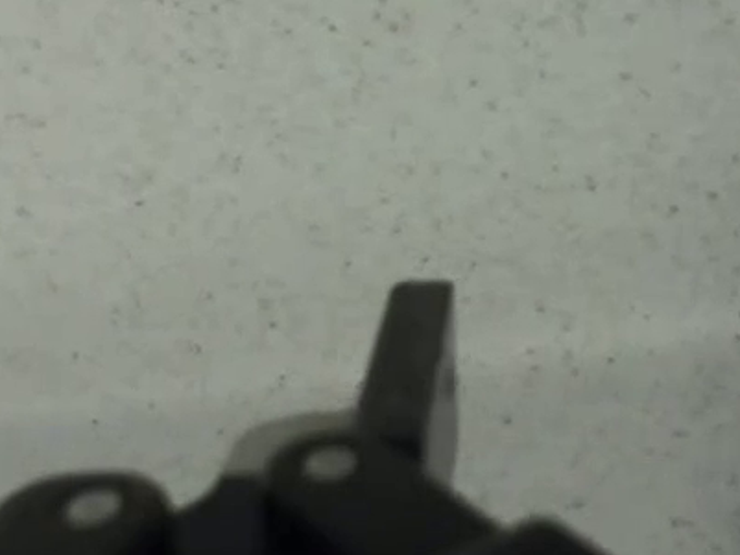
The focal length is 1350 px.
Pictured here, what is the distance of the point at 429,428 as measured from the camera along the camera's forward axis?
13.0 cm

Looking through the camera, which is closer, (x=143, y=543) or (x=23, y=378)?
(x=143, y=543)

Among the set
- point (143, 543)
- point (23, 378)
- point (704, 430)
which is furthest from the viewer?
point (23, 378)

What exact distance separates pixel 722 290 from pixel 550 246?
37mm

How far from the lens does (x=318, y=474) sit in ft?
0.38

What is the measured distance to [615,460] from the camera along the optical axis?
0.900 feet

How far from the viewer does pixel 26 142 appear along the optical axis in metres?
0.30

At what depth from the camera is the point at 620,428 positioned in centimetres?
28.0

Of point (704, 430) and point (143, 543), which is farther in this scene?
point (704, 430)

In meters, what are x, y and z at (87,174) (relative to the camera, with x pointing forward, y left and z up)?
(0.300, 0.060, 0.023)

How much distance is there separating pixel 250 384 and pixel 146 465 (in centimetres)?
3.1

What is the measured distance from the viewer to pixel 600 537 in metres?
0.26

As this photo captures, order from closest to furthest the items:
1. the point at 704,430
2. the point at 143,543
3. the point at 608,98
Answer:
the point at 143,543 → the point at 608,98 → the point at 704,430

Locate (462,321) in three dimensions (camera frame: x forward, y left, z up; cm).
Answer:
(30.2, -2.1, -1.0)

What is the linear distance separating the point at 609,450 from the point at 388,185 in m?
0.07

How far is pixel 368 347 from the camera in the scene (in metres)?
0.32

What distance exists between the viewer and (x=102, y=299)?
327mm

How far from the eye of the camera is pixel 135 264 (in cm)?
31.6

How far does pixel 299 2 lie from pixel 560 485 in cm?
10.8

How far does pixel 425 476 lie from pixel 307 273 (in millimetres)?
187

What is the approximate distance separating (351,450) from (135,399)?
23.5 cm

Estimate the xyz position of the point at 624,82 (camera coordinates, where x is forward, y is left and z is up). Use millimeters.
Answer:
(246, -47, 36)
